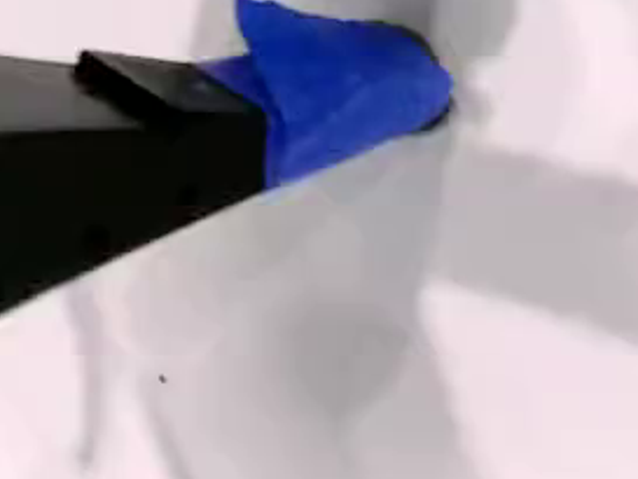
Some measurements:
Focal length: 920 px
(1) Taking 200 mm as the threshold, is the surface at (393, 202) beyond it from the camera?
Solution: No.
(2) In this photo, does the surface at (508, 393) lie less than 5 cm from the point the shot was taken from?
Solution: No.
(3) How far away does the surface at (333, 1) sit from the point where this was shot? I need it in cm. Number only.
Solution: 10.6
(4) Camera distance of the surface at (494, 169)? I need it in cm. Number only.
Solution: 9.5
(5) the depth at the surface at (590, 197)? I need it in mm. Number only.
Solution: 87
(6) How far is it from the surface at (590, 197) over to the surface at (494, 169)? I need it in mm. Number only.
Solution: 11
